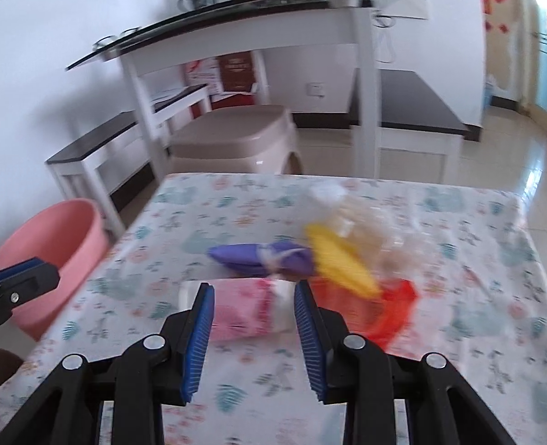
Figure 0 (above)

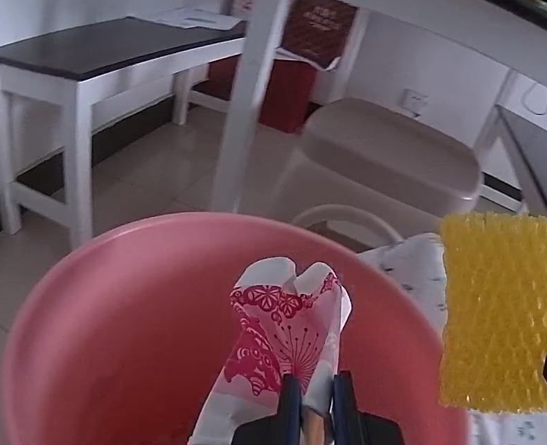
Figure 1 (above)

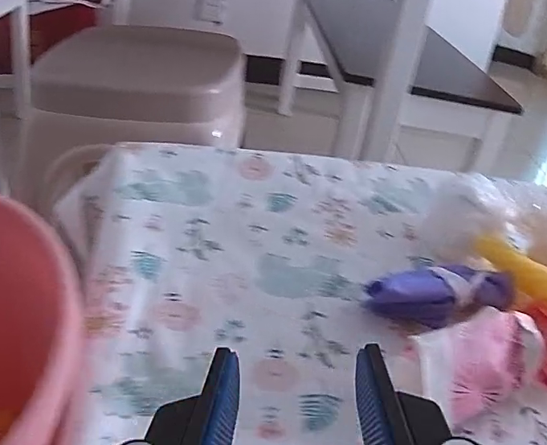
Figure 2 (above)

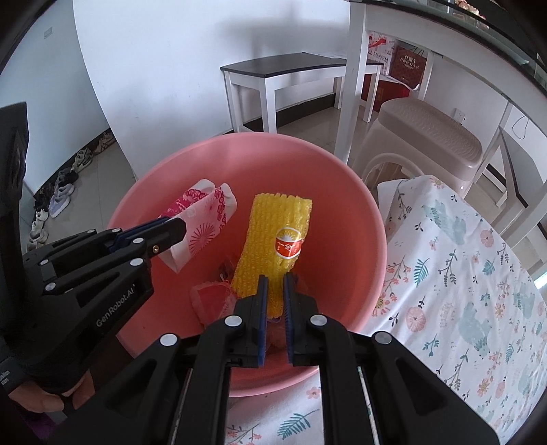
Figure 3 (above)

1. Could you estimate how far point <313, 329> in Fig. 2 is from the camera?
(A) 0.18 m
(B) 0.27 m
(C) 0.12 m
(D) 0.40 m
(B)
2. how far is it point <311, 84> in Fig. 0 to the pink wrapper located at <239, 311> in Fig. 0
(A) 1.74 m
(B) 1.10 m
(A)
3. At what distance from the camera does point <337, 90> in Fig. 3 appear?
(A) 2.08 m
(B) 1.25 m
(B)
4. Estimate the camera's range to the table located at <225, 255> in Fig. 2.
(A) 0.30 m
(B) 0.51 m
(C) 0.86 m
(A)
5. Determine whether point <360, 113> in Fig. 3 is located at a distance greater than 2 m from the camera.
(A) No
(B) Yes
(A)
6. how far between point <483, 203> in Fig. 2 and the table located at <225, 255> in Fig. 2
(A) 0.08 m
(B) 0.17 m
(B)
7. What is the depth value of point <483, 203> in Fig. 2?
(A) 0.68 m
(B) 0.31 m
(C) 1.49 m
(B)
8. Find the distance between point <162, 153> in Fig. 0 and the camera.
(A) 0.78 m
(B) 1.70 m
(A)
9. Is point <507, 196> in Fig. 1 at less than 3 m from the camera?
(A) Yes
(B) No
(A)
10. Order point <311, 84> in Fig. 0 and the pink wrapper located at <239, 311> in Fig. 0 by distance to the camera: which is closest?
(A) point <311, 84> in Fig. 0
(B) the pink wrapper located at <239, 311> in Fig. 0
(B)
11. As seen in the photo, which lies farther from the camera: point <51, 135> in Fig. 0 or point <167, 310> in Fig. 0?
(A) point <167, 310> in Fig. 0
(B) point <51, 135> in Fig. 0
(B)
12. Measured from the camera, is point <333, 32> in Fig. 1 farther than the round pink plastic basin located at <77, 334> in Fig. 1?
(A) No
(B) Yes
(B)
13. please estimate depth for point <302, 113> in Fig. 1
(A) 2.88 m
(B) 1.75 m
(B)
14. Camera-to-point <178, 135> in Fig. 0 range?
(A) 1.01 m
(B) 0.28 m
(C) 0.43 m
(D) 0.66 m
(D)
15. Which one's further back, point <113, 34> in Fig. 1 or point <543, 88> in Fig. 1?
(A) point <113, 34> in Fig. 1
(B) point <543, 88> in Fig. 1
(B)
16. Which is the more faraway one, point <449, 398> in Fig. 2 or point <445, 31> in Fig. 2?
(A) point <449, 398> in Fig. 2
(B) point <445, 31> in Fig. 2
(B)
